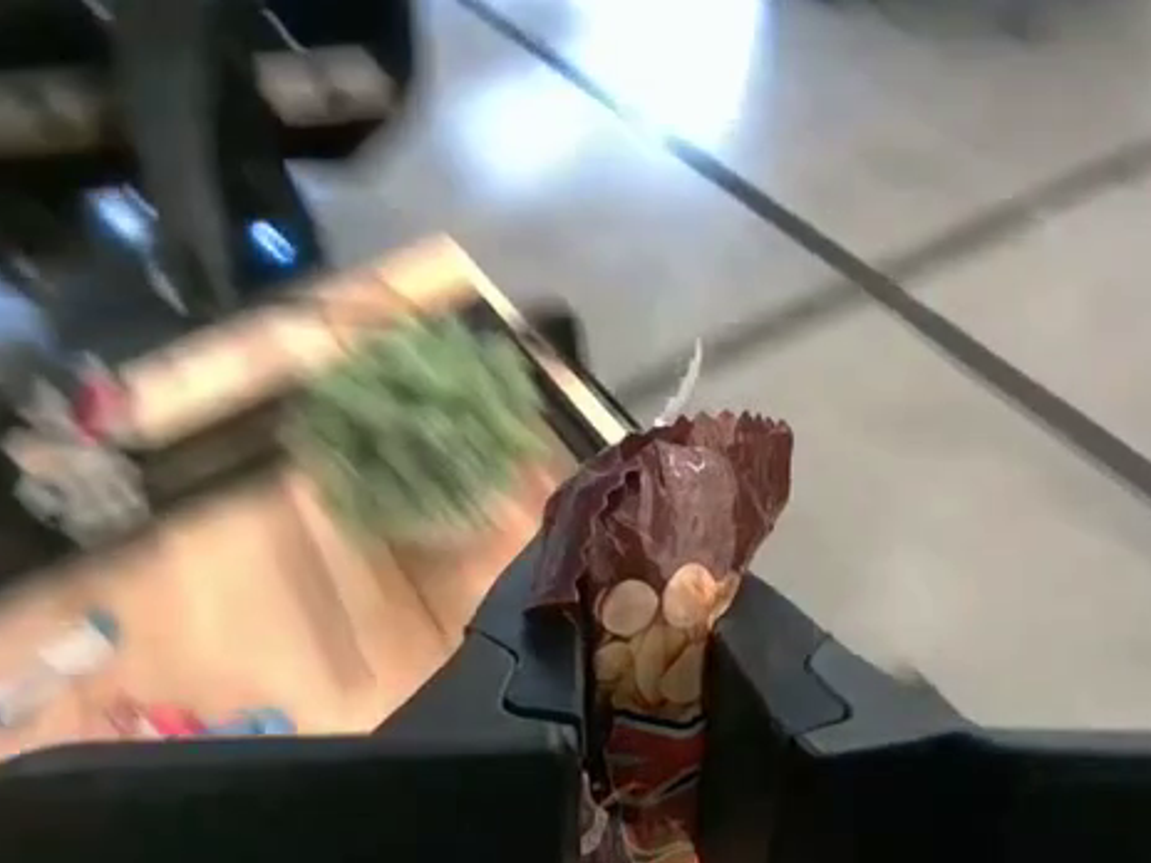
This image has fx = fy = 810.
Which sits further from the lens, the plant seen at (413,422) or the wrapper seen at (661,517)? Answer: plant
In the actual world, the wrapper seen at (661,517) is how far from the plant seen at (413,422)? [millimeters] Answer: 382
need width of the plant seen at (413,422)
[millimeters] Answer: 141
